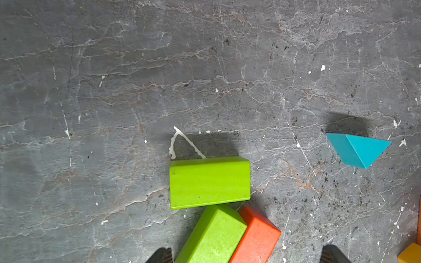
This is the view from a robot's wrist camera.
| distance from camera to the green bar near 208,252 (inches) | 6.8 |
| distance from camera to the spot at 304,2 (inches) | 8.4 |
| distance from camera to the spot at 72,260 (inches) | 7.4 |
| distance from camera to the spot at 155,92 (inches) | 7.7 |
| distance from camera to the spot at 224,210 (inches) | 7.0 |
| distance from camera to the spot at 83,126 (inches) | 7.4 |
